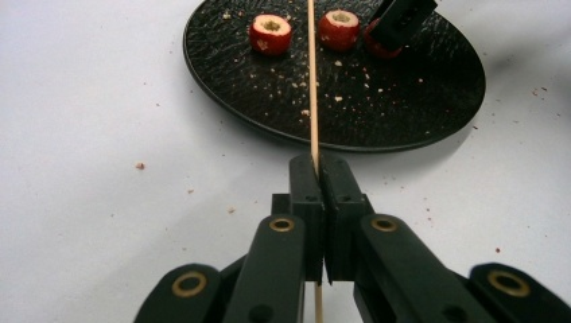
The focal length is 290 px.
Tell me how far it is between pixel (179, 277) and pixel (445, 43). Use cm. 24.8 cm.
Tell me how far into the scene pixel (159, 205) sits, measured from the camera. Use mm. 145 mm.
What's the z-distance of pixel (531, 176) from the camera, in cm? 17.6 cm.
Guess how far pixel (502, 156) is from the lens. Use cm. 18.4 cm.
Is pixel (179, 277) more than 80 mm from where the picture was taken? No.
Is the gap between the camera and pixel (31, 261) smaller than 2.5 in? No.
